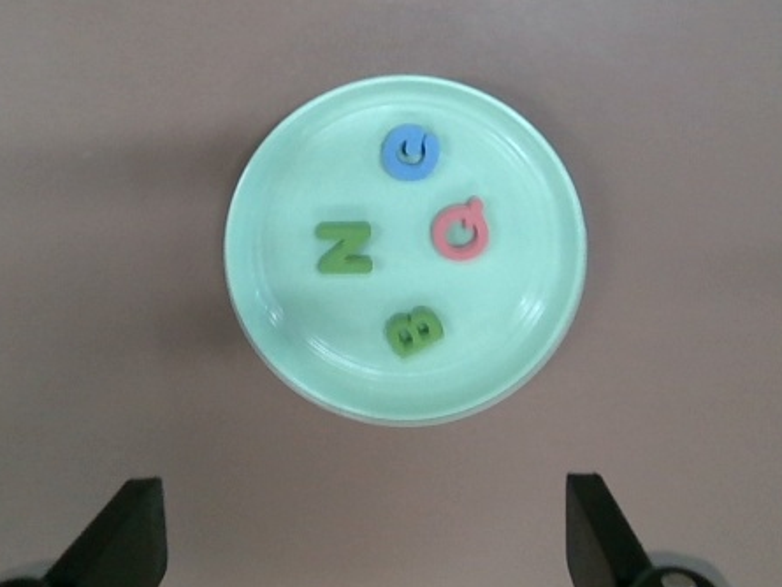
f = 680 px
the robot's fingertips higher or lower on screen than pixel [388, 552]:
higher
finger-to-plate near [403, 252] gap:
24.1 centimetres
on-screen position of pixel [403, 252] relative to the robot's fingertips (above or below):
above
